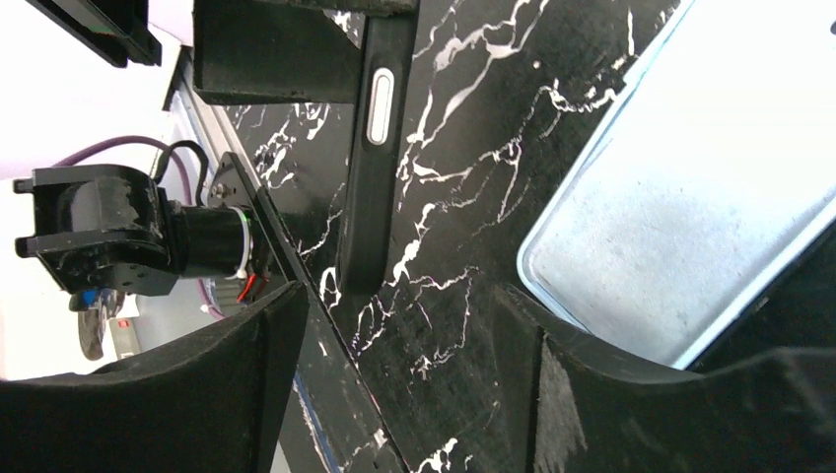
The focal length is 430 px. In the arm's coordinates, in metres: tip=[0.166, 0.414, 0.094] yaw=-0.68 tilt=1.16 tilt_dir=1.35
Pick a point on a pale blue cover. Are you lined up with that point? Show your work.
Pale blue cover: at (680, 217)
Where the gripper would land if it went straight down: (511, 287)
Error right in the image ≈ 0.072 m
Error up in the image ≈ 0.026 m
Image right, in the arm's axes = (cos(yaw), sin(yaw)) = (cos(-0.68), sin(-0.68)) = (0.778, -0.629)
Image up, in the arm's axes = (-sin(yaw), cos(yaw)) = (0.629, 0.778)
Move = error right · image right + error up · image up = 0.072 · (0.778, -0.629) + 0.026 · (0.629, 0.778) = (0.072, -0.025) m
Target = tip + move = (0.166, 0.414) + (0.072, -0.025) = (0.238, 0.389) m
Length of the move = √(0.072² + (-0.025)²) = 0.076 m
Lined up (within 0.02 m)? 0.076 ≥ 0.02, so no
